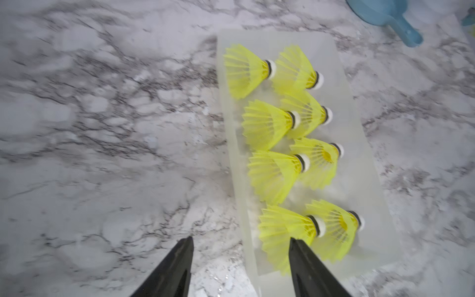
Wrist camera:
Q1. Compute the lateral displacement of the neon yellow-green plastic shuttlecock at (248,70) from the center of the fingertips. Measure in meters.
A1. right by 0.011

Q2. What's the depth to the neon yellow-green plastic shuttlecock at (248,70)? Measure in meters. Just the number.
A2. 0.209

